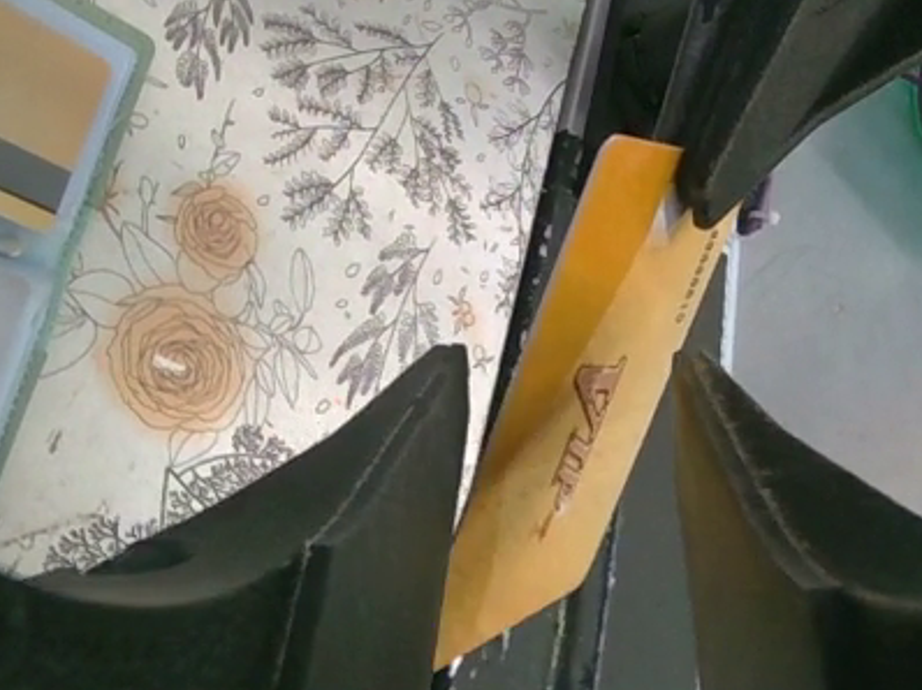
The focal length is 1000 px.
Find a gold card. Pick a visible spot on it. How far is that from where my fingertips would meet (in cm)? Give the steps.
Where the fingertips would meet: at (569, 356), depth ≈ 14.9 cm
Gold card: at (631, 279), depth ≈ 14.7 cm
Ahead = object depth − fingertip depth = 14.7 − 14.9 = -0.2 cm
Right of the fingertips ≈ 0.9 cm
Down from the fingertips ≈ -1.2 cm
Straight-line distance = √(ahead² + right² + down²) = √((-0.2)² + 0.9² + (-1.2)²) = 1.5 cm
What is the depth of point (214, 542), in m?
0.074
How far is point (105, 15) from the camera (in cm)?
27.6
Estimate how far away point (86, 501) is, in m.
0.238
